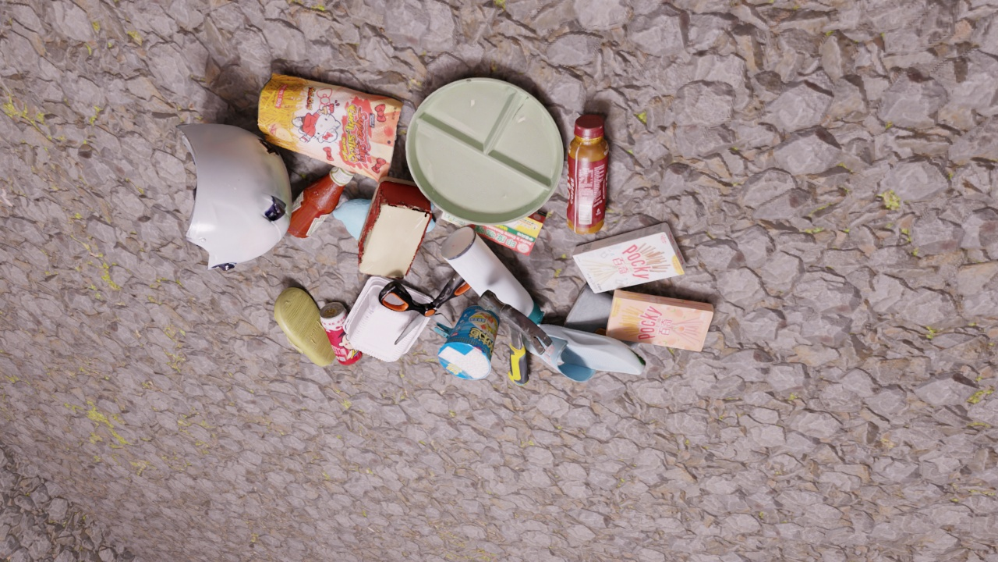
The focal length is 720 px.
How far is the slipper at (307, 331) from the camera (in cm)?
143.6
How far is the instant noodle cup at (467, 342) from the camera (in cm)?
128.5
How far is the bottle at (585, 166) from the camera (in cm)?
101.9
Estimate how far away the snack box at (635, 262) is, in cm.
111.9
